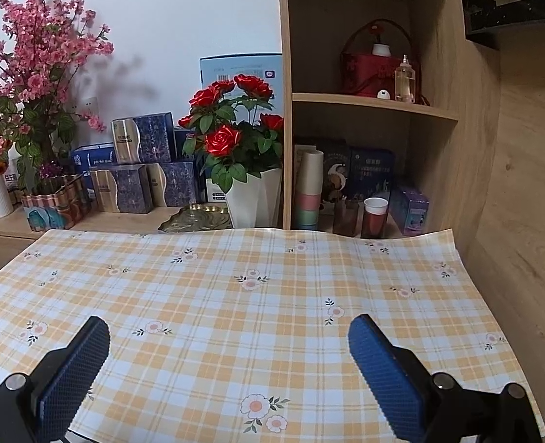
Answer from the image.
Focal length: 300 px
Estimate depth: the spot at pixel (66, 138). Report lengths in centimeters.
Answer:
103.9 centimeters
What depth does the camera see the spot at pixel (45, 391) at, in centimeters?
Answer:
5.3 centimeters
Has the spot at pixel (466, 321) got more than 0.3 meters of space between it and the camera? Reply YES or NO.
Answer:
YES
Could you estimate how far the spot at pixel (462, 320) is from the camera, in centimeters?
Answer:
47.9 centimeters
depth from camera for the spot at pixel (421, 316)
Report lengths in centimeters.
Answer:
49.8 centimeters
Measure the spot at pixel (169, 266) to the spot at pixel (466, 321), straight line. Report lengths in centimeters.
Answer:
64.2 centimeters
